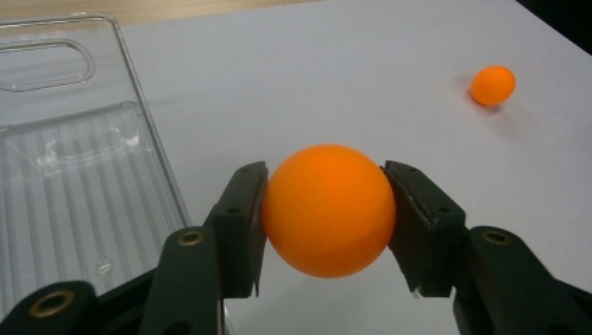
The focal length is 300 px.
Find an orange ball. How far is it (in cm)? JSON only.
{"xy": [494, 80], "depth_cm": 30.1}
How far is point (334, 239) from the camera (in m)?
0.07
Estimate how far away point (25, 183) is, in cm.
19.3
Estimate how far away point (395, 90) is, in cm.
31.2
